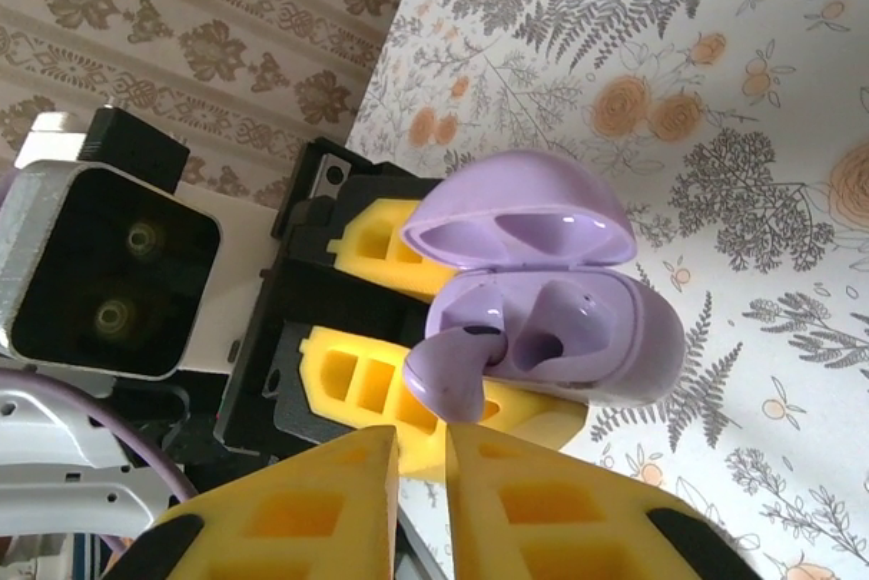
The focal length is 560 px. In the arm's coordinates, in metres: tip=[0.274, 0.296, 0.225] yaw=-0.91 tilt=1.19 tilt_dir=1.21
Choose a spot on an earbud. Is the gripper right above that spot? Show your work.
Earbud: pixel (444, 368)
Going straight down, the gripper lands at: (868, 482)
Error right in the picture ≈ 0.009 m, ignoring height (the point only appears left of the landing spot because of the viewpoint)
Error up in the picture ≈ 0.011 m
Picture right, in the arm's axes = (cos(yaw), sin(yaw)) = (cos(-0.91), sin(-0.91)) = (0.614, -0.790)
Picture up, in the arm's axes = (-sin(yaw), cos(yaw)) = (0.790, 0.614)
Move = error right * picture right + error up * picture up = 0.009 * (0.614, -0.790) + 0.011 * (0.790, 0.614) = (0.014, 0.000) m
Goal = tip + move = (0.274, 0.296) + (0.014, 0.000) = (0.288, 0.296) m
Length of the move = sqrt(0.014^2 + 0.000^2) = 0.014 m
Lined up (within 0.02 m)? 0.014 < 0.02, so yes
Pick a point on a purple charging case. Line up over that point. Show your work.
Purple charging case: pixel (533, 229)
Going straight down, the gripper lands at: (868, 482)
Error right in the picture ≈ 0.023 m, ignoring height (the point only appears left of the landing spot because of the viewpoint)
Error up in the picture ≈ 0.034 m
Picture right, in the arm's axes = (cos(yaw), sin(yaw)) = (cos(-0.91), sin(-0.91)) = (0.614, -0.790)
Picture up, in the arm's axes = (-sin(yaw), cos(yaw)) = (0.790, 0.614)
Move = error right * picture right + error up * picture up = 0.023 * (0.614, -0.790) + 0.034 * (0.790, 0.614) = (0.041, 0.003) m
Goal = tip + move = (0.274, 0.296) + (0.041, 0.003) = (0.315, 0.299) m
Length of the move = sqrt(0.041^2 + 0.003^2) = 0.041 m
Already lined up (within 0.02 m)? 0.041 >= 0.02, so no
